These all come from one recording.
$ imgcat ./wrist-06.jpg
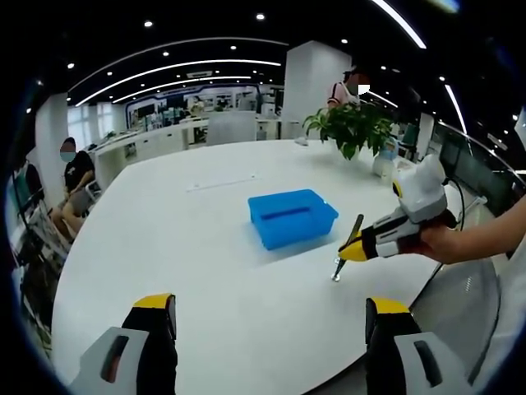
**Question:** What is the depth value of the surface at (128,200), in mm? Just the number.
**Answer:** 468

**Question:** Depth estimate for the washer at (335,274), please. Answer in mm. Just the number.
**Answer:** 278

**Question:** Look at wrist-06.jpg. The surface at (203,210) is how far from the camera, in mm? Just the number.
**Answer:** 436

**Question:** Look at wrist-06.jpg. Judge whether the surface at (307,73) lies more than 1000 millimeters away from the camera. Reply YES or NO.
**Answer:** YES.

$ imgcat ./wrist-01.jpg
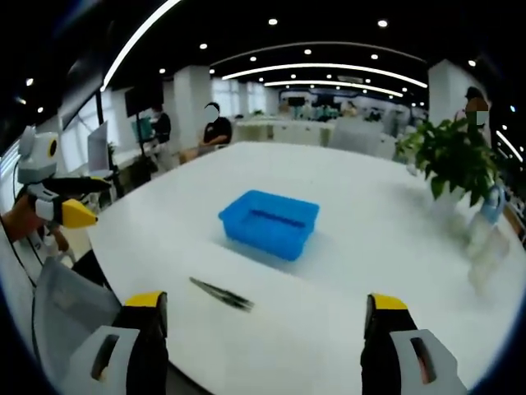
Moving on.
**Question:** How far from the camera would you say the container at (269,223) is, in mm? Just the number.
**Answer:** 381

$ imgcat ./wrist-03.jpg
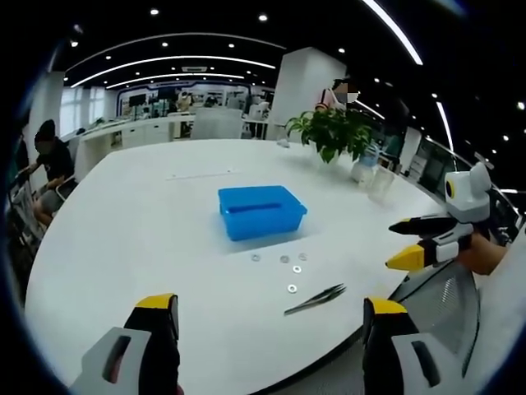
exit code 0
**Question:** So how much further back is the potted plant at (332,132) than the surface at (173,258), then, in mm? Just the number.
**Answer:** 342

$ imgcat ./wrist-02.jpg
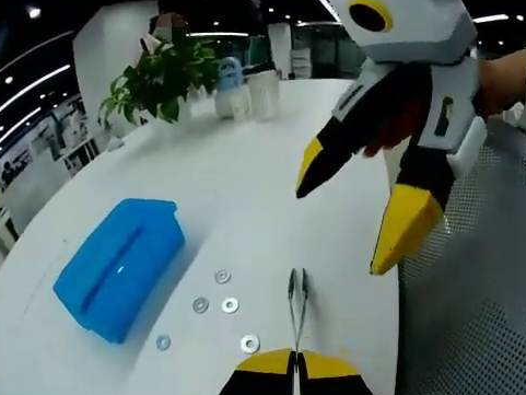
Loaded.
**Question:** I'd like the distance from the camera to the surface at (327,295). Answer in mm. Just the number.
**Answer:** 185

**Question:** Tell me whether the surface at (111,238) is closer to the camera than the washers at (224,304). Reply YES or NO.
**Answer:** NO.

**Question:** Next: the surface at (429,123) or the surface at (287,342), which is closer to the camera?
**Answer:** surface at (429,123)

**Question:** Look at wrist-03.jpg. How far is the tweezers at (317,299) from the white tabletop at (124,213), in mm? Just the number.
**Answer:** 470

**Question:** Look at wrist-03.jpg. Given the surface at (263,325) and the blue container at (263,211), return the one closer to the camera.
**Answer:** surface at (263,325)

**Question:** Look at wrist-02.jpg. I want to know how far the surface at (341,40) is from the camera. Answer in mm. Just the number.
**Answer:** 4722

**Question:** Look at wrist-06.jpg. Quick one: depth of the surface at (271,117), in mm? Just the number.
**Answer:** 2775

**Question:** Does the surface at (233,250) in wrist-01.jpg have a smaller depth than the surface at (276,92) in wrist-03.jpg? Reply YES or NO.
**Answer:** YES.

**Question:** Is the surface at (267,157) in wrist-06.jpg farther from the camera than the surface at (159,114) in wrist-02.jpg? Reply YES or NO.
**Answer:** YES.

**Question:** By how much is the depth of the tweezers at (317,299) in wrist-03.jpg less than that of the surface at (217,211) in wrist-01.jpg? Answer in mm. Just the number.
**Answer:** 189

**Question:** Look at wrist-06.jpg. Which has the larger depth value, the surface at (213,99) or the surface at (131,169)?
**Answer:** surface at (213,99)

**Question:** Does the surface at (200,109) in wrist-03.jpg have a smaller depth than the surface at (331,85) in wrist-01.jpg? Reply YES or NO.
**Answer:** YES.

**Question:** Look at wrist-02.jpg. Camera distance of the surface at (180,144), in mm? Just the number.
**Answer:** 610

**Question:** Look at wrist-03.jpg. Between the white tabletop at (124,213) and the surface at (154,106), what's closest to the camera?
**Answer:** white tabletop at (124,213)

